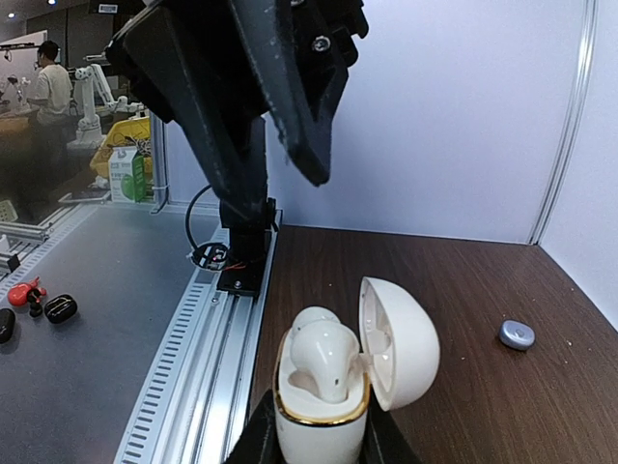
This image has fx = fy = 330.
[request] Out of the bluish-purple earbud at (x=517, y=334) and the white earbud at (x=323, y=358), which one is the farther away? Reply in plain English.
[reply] Of the two, the bluish-purple earbud at (x=517, y=334) and the white earbud at (x=323, y=358), the farther is the bluish-purple earbud.
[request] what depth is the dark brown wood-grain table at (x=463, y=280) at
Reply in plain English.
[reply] In camera coordinates, the dark brown wood-grain table at (x=463, y=280) has a depth of 58.7 cm.
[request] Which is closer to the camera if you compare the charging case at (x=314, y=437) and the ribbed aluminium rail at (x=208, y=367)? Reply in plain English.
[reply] In the comparison between the charging case at (x=314, y=437) and the ribbed aluminium rail at (x=208, y=367), the closer to the camera is the charging case.
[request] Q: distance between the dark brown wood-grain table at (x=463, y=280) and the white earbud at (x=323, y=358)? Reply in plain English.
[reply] From the dark brown wood-grain table at (x=463, y=280) to the white earbud at (x=323, y=358) it is 59.7 cm.
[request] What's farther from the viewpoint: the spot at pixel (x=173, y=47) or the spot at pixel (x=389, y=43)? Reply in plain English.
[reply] Ranking the spot at pixel (x=173, y=47) and the spot at pixel (x=389, y=43) by depth, the farther comes out as the spot at pixel (x=389, y=43).
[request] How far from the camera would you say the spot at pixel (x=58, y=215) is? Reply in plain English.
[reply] Seen from the camera, the spot at pixel (x=58, y=215) lies at a depth of 64.5 cm.
